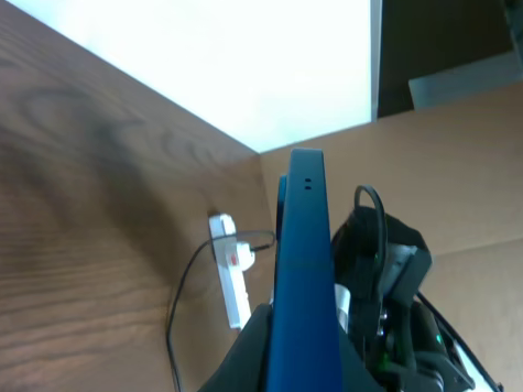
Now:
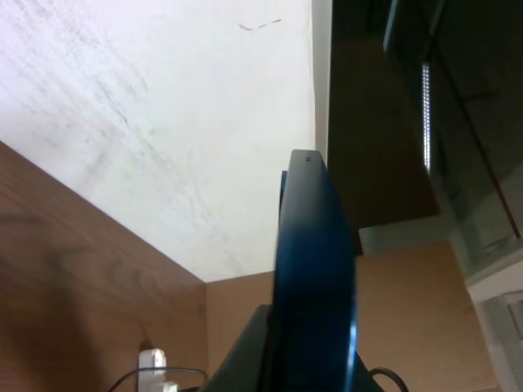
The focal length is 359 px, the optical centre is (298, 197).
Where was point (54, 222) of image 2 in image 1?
[94, 95]
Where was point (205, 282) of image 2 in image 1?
[258, 152]
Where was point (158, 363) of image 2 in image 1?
[227, 227]
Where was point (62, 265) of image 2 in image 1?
[114, 139]
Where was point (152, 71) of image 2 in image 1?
out of view
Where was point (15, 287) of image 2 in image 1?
[76, 162]
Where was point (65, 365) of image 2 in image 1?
[144, 231]
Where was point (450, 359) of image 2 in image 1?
[517, 206]
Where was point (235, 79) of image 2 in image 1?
out of view
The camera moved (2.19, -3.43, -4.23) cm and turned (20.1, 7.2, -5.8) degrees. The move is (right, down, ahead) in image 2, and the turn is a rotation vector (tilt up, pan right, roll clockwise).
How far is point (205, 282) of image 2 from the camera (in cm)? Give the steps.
In image 1: (258, 152)
Lens distortion: small
With the camera's turn undone = (258, 152) rotated by (-20.1, -7.2, 5.8) degrees = (208, 274)
Shift in y = 274 − 282 = -8 px, too small to triangulate
Depth ≈ 112.2 cm
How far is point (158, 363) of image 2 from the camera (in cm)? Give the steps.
In image 1: (227, 227)
Lens distortion: small
With the camera's turn undone = (227, 227) rotated by (-20.1, -7.2, 5.8) degrees = (159, 356)
Shift in y = 356 − 363 = -7 px, too small to triangulate
Depth ≈ 63.5 cm
